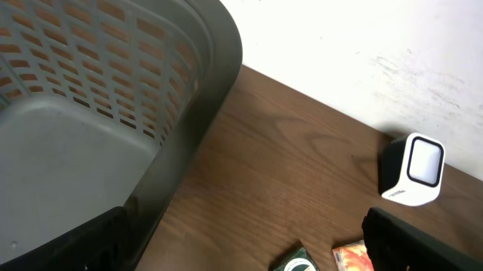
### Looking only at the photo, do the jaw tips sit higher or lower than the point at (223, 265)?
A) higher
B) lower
A

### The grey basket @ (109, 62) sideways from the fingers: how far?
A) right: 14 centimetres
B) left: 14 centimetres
B

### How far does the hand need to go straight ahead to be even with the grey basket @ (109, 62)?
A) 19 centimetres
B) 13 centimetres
A

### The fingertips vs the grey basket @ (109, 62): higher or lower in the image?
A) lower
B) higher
A

